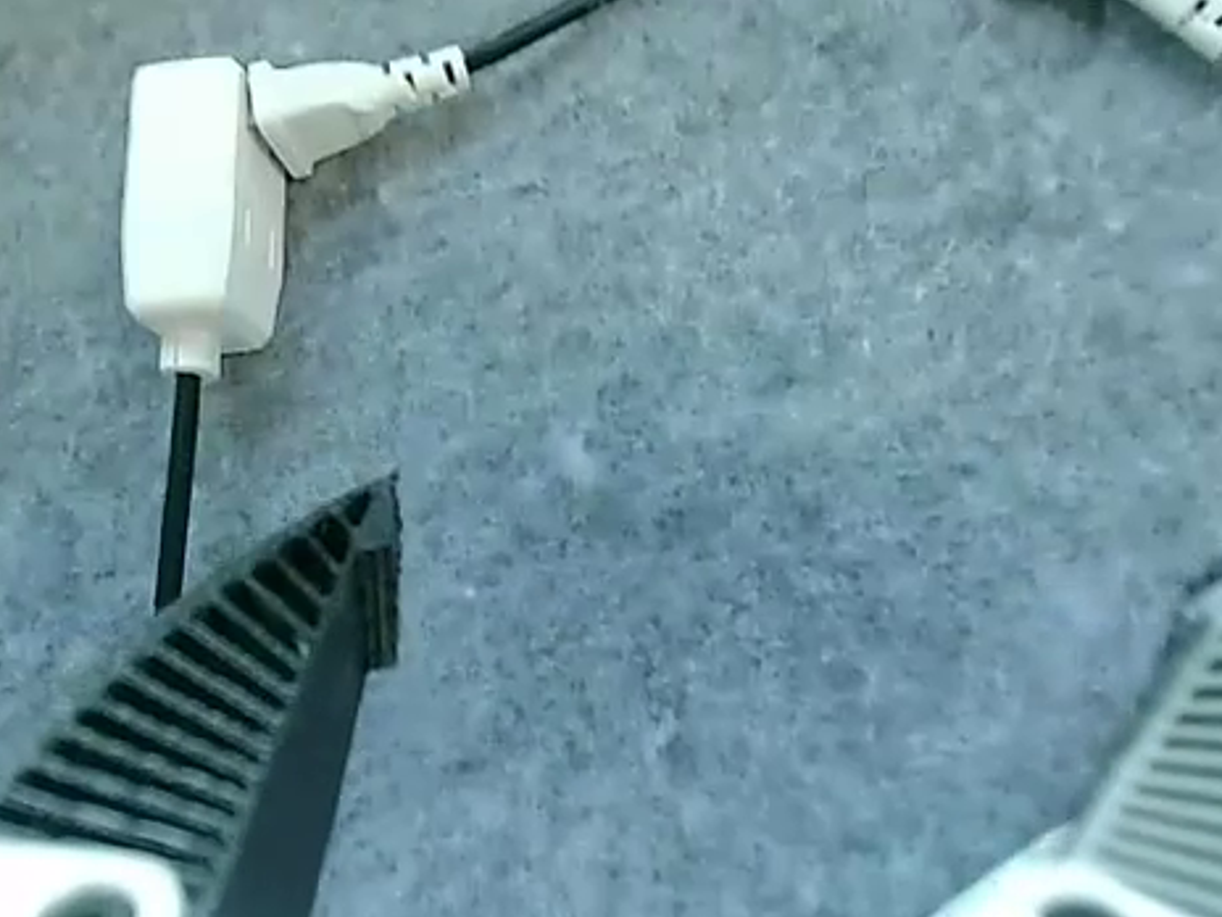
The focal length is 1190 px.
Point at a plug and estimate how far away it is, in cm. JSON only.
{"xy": [201, 180], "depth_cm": 20.3}
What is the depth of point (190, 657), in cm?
10.2
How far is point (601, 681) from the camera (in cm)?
18.1
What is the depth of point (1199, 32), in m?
0.175
